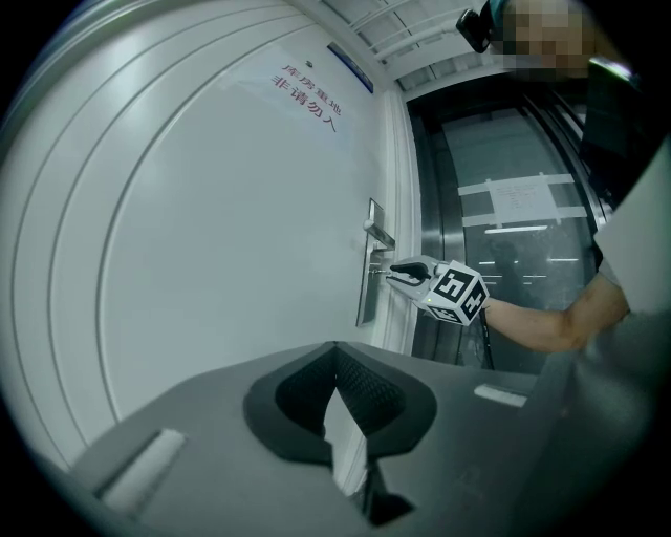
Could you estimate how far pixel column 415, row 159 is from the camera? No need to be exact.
approximately 70 centimeters

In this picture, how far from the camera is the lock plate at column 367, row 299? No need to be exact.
approximately 37 centimeters

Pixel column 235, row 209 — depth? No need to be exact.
approximately 18 centimeters

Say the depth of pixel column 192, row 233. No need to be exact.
approximately 14 centimeters

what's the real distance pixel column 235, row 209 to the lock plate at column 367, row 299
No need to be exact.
approximately 32 centimeters

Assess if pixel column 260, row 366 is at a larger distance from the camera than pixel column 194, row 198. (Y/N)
N

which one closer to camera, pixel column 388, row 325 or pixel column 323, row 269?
pixel column 323, row 269

